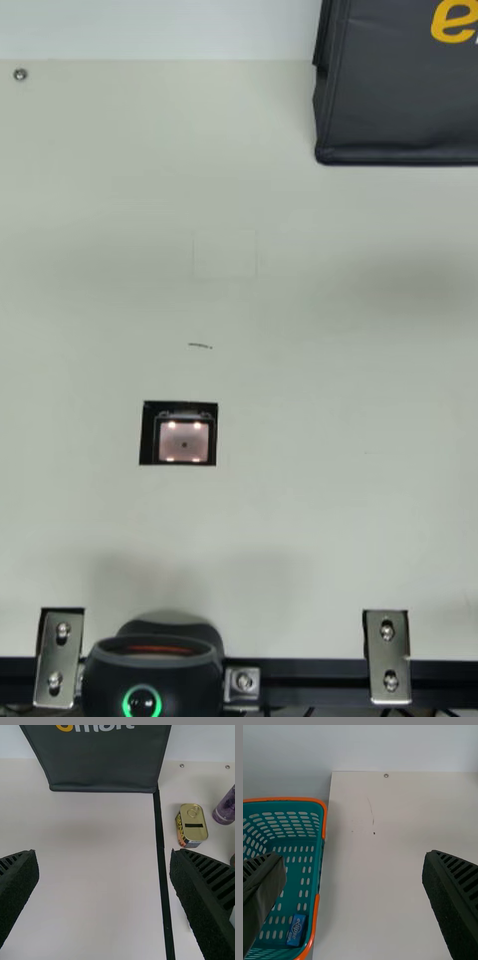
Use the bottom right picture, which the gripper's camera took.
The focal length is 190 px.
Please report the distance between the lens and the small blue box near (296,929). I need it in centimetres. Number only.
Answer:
51.0
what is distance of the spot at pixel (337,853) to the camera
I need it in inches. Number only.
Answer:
18.9
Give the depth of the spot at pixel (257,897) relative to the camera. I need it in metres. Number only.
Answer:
0.085
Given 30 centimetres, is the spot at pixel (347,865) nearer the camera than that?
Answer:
nope
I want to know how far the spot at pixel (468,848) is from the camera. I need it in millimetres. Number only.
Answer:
471
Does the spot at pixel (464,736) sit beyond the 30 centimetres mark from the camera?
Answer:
yep
